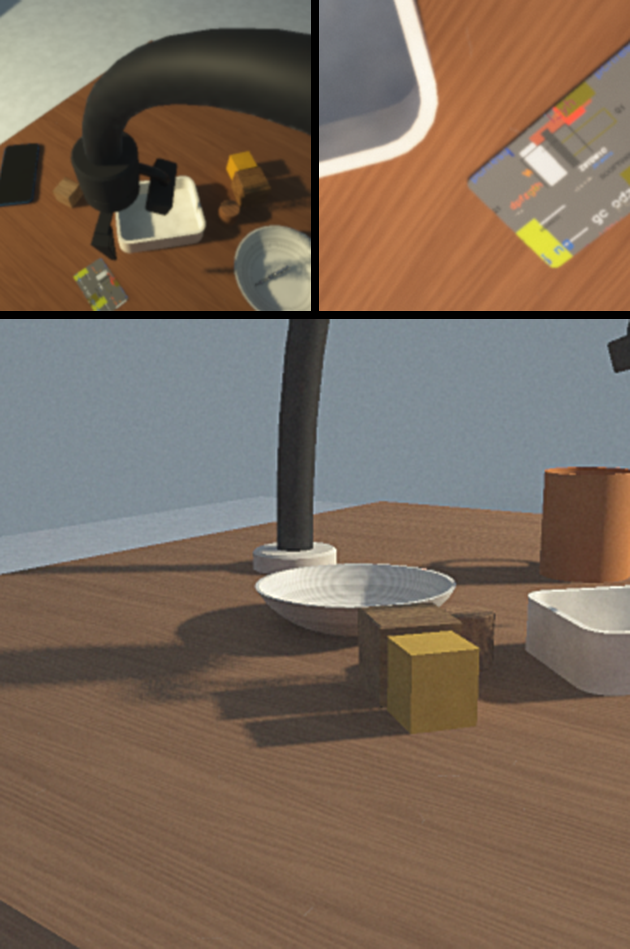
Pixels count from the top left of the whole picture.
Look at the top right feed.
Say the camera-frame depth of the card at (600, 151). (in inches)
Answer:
8.6 inches.
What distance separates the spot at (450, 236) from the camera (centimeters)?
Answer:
22.8 centimeters.
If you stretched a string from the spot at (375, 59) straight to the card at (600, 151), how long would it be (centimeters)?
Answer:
9.2 centimeters.
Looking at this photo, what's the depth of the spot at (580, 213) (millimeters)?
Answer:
229 millimeters.
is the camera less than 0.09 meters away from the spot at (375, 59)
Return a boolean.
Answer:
False
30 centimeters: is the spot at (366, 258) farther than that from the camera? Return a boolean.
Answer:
False
